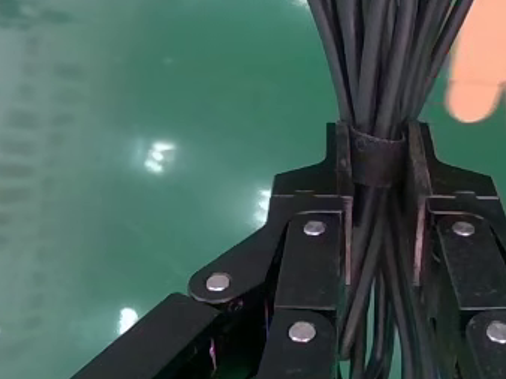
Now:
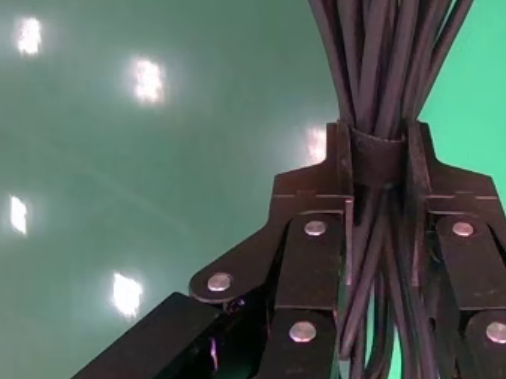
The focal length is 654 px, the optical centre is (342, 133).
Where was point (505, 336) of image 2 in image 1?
on the gripper
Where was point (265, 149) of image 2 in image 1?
hidden
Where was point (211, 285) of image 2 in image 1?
on the gripper
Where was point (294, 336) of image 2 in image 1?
on the gripper
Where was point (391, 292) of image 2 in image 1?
moved
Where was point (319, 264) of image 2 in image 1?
on the gripper
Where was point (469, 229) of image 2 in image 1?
on the gripper
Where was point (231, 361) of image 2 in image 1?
on the gripper
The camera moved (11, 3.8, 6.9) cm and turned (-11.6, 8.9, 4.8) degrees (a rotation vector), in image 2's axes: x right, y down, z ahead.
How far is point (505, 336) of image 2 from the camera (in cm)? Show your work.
In image 1: it moves with the camera, so can't triangulate
Depth ≈ 9.4 cm
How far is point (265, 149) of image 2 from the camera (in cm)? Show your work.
In image 1: hidden, so can't triangulate
Depth ≈ 51.6 cm
